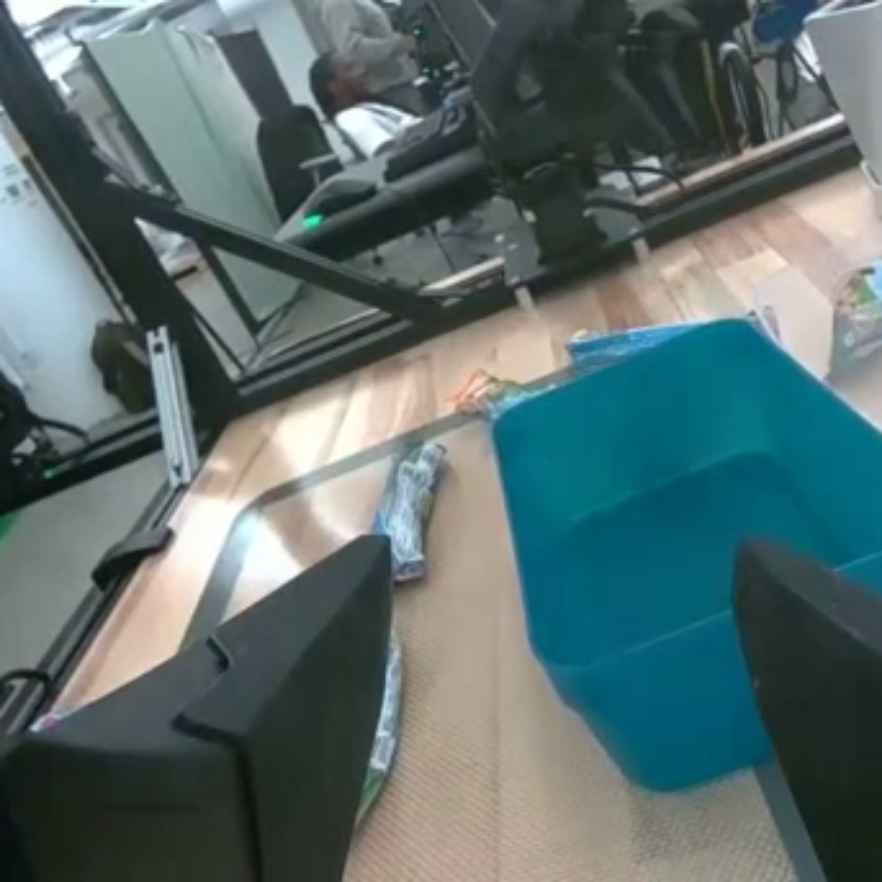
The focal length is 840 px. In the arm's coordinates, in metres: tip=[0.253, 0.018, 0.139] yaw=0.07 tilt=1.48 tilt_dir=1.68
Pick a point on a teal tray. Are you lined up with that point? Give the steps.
Teal tray: pixel (716, 549)
Spot straight below the gripper: below the image
Error right in the image ≈ 0.031 m
Error up in the image ≈ 0.207 m
Image right, in the arm's axes = (cos(yaw), sin(yaw)) = (cos(0.07), sin(0.07)) = (0.998, 0.070)
Image up, in the arm's axes = (-sin(yaw), cos(yaw)) = (-0.070, 0.998)
Move = error right × image right + error up × image up = 0.031 × (0.998, 0.070) + 0.207 × (-0.070, 0.998) = (0.016, 0.209) m
Goal = tip + move = (0.253, 0.018) + (0.016, 0.209) = (0.269, 0.227) m
Length of the move = √(0.016² + 0.209²) = 0.210 m
Lined up (within 0.02 m)? 0.210 ≥ 0.02, so no
